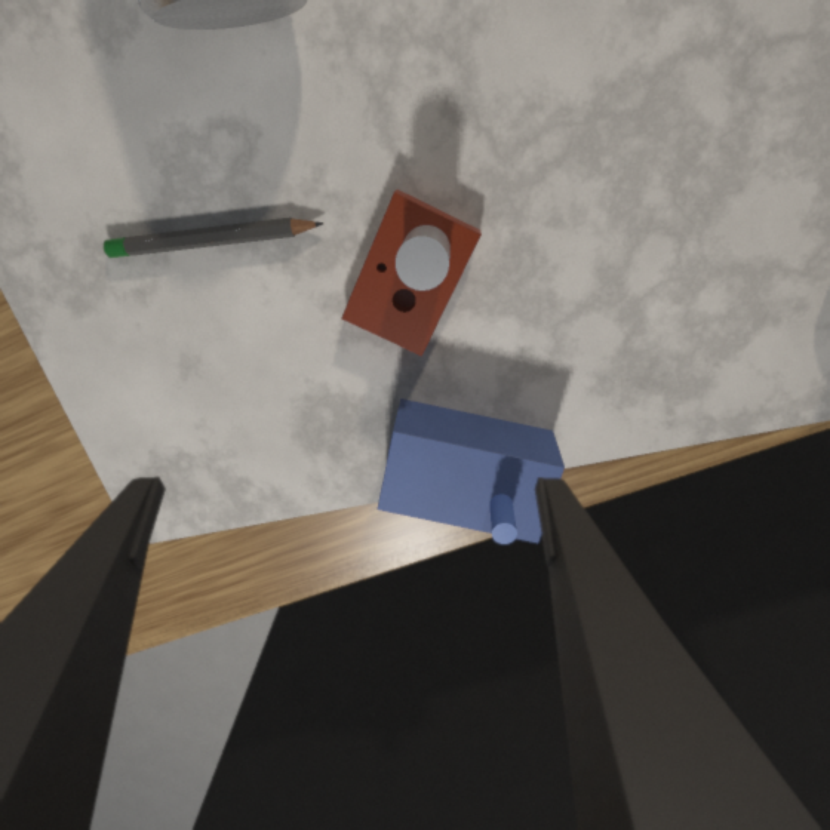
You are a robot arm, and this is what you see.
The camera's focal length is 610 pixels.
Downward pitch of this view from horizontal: 65 deg
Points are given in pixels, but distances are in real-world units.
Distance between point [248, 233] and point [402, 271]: 0.102 m
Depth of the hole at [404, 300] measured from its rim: 0.011 m
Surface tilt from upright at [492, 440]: 0 deg
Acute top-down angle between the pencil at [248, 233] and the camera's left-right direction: 7 deg
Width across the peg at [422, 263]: 0.025 m
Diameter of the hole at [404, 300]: 0.013 m
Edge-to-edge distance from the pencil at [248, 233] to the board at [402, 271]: 0.029 m
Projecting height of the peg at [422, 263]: 0.040 m
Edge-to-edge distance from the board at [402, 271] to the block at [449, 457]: 0.036 m
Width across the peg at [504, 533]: 0.013 m
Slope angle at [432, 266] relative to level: 0 deg
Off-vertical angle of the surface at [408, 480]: 90 deg
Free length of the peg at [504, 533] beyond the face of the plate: 0.029 m
